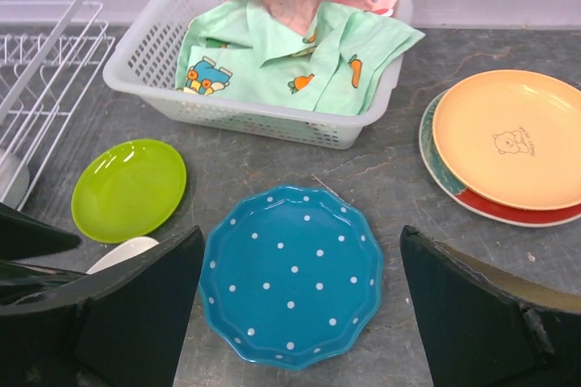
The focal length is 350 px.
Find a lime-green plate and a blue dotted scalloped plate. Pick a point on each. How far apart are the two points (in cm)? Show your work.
Lime-green plate: at (129, 189), depth ≈ 45.6 cm
Blue dotted scalloped plate: at (290, 277), depth ≈ 37.8 cm
Offset in the image plane ≈ 23.6 cm
Depth offset = 45.6 - 37.8 = 7.8 cm
Straight-line distance = √(offset in the image plane² + depth offset²) = √(23.6² + 7.8²) = 24.9 cm
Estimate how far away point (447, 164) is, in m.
0.393
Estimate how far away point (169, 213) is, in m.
0.422
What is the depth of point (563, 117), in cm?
42.5
